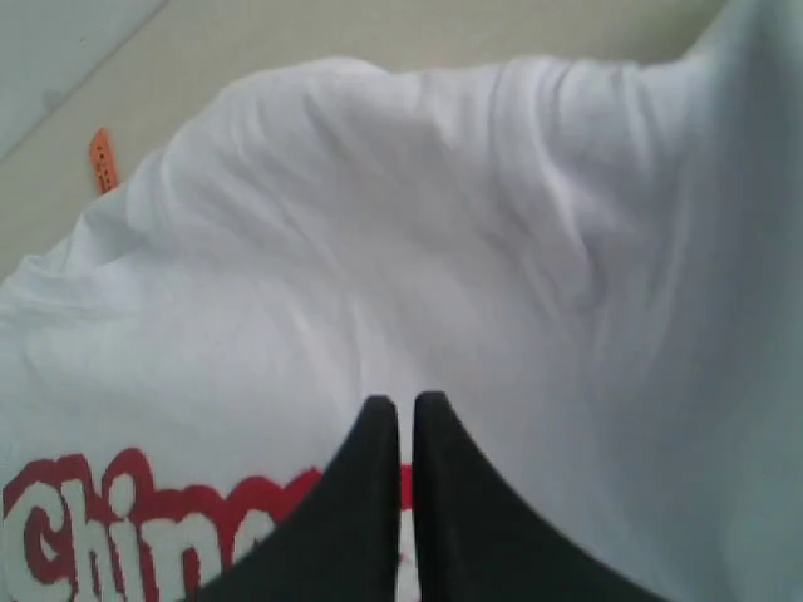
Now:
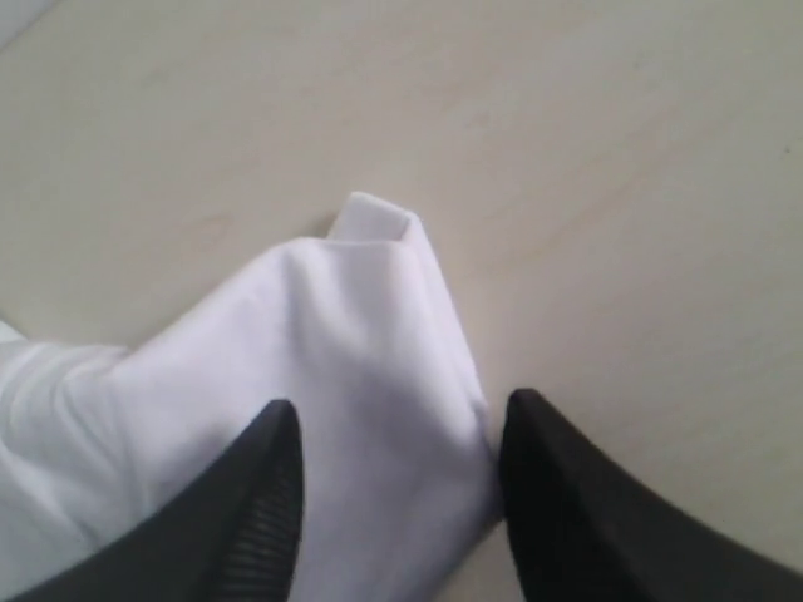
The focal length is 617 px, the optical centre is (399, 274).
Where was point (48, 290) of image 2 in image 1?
[457, 47]
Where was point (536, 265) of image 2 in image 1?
out of view
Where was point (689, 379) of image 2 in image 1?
out of view
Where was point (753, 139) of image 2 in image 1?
out of view
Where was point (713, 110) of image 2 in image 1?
out of view
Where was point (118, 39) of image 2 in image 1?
out of view
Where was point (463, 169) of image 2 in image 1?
out of view
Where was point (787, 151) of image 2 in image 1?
out of view
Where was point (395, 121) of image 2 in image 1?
out of view
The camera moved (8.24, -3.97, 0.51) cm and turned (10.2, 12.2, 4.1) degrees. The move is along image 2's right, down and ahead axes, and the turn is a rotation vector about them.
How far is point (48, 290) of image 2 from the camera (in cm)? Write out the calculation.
Same point in image 1: (457, 47)
Lens distortion: small
With the camera's turn undone = (457, 47) rotated by (-10.2, -12.2, -4.1) degrees = (313, 166)
Parallax in x = 313 - 48 = 265 px
Pixels from centre = 313 - 399 = -86 px
Depth = (focal length × move right - pixels from centre × move ahead) / parallax = (617 × 8.24 - (-86) × 0.51) / 265 = (5084.08 - (-43.86)) / 265 = 5127.94 / 265 = 19.4 cm
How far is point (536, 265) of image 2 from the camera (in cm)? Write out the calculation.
Same point in image 1: out of view, so can't triangulate
Depth by eye ≈ 13.4 cm
